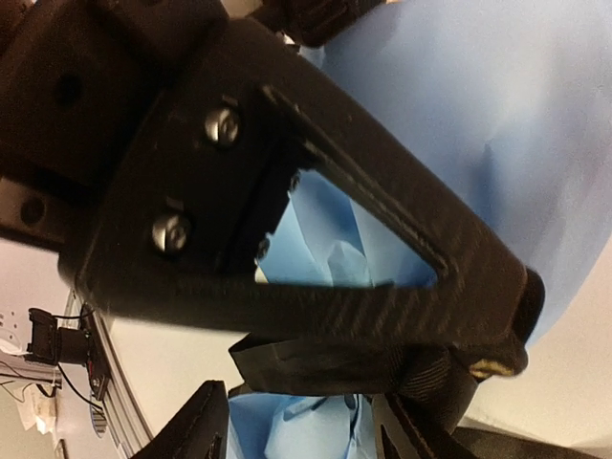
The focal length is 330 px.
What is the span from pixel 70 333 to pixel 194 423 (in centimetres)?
53.1

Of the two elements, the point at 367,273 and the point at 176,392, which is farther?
the point at 176,392

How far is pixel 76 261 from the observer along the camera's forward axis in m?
0.05

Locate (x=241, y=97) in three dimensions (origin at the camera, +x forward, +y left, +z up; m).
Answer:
(0.056, 0.010, 0.024)

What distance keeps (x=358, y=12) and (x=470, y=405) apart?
19.7 centimetres

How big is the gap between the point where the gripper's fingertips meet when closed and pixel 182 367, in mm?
280

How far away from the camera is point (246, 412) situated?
159mm

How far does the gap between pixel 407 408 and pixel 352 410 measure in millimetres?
77

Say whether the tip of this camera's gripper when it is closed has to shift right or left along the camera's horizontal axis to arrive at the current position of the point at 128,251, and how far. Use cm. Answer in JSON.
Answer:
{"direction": "left", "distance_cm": 3.1}

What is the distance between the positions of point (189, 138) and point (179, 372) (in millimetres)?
338

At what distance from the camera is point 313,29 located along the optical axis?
0.298 ft

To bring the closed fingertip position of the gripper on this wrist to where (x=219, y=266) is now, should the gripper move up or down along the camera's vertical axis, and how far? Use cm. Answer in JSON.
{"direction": "up", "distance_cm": 4.4}

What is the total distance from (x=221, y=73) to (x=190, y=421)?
79 mm

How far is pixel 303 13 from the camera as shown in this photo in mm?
85

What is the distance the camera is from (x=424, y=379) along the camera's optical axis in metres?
0.07

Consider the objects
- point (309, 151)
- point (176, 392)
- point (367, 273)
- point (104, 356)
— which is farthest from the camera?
point (104, 356)

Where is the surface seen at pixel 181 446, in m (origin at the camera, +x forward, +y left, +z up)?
(0.061, 0.027, -0.049)

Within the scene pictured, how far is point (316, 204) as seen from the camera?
163 mm

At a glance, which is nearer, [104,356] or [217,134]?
[217,134]

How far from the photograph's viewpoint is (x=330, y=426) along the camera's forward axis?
0.14 m

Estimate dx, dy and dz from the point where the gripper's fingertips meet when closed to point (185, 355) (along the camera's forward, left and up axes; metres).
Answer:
(0.229, 0.124, -0.083)

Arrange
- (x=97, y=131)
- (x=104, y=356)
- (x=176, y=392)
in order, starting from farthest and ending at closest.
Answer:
(x=104, y=356) > (x=176, y=392) > (x=97, y=131)

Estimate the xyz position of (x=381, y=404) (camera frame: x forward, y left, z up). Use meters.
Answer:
(0.086, -0.024, -0.052)

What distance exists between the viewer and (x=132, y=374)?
0.39 metres

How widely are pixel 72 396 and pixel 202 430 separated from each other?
28.53 inches

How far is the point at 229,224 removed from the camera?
2.63 inches

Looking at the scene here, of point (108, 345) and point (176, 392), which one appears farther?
point (108, 345)
